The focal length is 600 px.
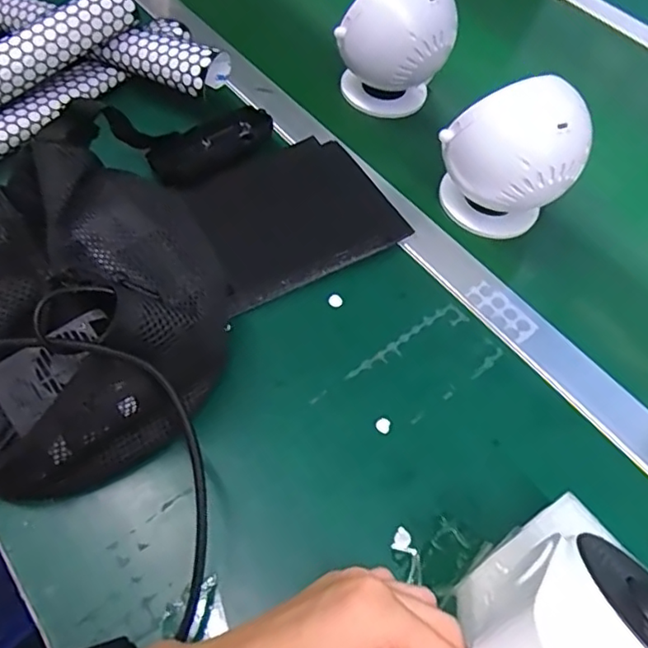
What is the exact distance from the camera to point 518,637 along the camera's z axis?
0.842 ft

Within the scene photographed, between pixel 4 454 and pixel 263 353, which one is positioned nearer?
pixel 4 454

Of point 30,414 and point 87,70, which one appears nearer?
point 30,414

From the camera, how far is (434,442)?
40.6cm

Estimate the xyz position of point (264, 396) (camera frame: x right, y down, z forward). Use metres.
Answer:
(-0.041, 0.049, 0.405)

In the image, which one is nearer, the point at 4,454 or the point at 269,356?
the point at 4,454

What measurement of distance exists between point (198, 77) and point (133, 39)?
74mm

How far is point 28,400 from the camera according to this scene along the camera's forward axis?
0.34 m

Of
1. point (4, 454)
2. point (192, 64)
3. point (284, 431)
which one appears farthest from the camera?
point (192, 64)

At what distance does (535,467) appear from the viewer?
15.74 inches

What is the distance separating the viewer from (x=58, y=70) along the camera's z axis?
1.616 ft

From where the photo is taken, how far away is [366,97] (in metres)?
0.58

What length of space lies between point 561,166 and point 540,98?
0.168 feet

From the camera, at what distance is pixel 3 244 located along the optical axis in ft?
1.20

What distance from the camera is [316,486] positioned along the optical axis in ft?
1.27

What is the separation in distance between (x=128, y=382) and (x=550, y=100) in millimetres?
342

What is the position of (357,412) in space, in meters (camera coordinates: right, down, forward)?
(0.022, 0.060, 0.412)

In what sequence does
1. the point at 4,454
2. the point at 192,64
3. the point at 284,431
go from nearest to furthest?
1. the point at 4,454
2. the point at 284,431
3. the point at 192,64

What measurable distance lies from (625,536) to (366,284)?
23.8 centimetres

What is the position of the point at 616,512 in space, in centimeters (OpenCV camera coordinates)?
(18.5, 11.9, 39.4)

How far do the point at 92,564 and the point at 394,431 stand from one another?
0.20 m

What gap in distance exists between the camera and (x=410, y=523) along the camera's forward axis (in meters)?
0.38

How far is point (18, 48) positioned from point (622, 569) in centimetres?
53.6
